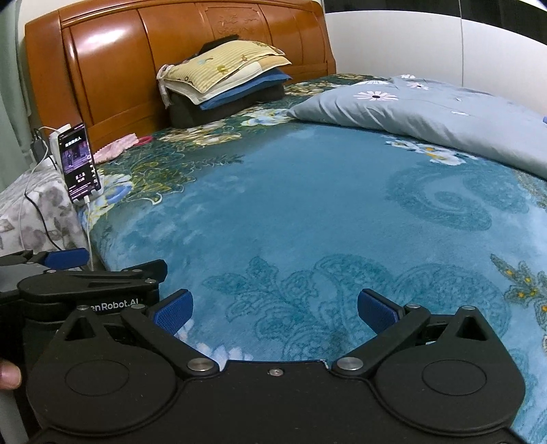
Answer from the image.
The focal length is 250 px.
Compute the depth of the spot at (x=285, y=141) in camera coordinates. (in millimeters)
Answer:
512 millimeters
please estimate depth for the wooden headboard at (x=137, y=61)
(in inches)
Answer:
24.5 inches
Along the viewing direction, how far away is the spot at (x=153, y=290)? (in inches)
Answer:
5.7 inches
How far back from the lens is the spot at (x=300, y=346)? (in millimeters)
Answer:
161 millimeters
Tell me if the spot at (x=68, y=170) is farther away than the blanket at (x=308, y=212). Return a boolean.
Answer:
True
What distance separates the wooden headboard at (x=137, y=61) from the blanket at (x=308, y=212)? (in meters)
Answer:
0.814 meters
